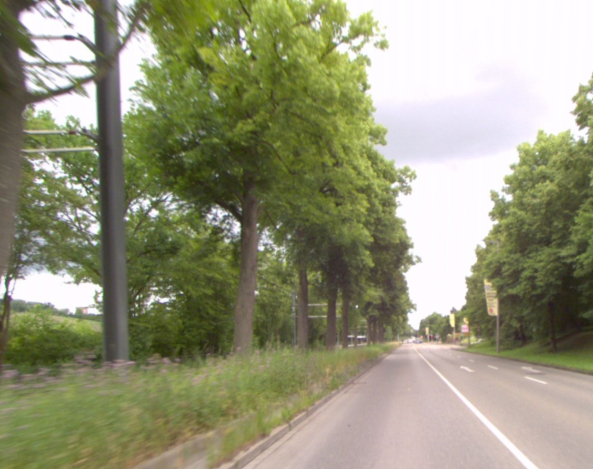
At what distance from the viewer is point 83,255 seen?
30.1 meters

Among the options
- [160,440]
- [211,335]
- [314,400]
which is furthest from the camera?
[211,335]

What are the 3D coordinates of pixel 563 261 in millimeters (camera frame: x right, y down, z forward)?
(15992, 1254, 26459)

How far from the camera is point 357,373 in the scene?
1963cm

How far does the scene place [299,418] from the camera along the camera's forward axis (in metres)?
9.45

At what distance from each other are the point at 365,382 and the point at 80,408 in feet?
47.2

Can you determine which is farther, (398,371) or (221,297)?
(221,297)

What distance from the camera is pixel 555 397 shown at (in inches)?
445

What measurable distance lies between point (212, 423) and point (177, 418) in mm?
471

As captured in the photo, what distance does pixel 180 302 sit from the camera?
159 ft

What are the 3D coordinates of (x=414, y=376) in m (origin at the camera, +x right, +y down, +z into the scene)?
(5.34, 6.26, 20.51)

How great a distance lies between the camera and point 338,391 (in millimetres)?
14111

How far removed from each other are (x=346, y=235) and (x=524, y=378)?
9.20m

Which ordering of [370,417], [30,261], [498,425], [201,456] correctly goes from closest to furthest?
[201,456] < [498,425] < [370,417] < [30,261]

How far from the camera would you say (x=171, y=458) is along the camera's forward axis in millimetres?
5393

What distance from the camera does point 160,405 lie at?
5.69 metres

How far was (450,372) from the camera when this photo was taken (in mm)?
21347

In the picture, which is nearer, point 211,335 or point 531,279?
point 531,279

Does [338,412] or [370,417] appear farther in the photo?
[338,412]

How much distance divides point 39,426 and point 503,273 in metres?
35.6

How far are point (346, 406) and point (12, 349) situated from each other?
74.6ft

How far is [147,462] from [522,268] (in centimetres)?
3226

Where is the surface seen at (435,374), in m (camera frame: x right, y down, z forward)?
(6.43, 6.31, 20.79)
